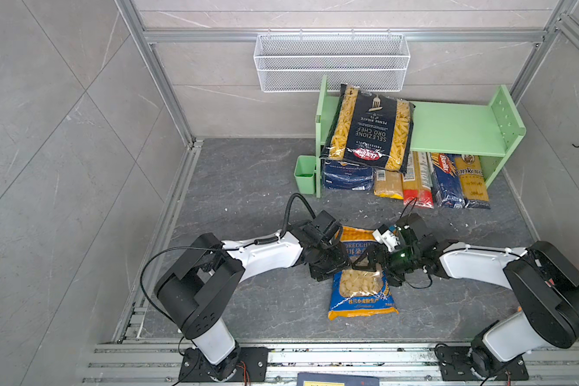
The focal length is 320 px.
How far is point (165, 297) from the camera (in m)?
0.468
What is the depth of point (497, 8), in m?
0.892
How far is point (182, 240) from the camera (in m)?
0.963
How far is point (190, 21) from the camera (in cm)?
91.8
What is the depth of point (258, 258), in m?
0.529
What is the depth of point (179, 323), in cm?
44.6
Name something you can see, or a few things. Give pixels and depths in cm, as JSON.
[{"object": "small green cup", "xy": [304, 169], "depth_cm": 108.9}, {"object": "white wire mesh basket", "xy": [290, 69], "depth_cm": 89.7}]
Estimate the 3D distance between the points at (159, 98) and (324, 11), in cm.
62.2
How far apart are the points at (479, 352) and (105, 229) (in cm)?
91.9
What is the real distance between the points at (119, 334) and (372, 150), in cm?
81.9
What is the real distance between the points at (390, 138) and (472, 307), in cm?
50.1
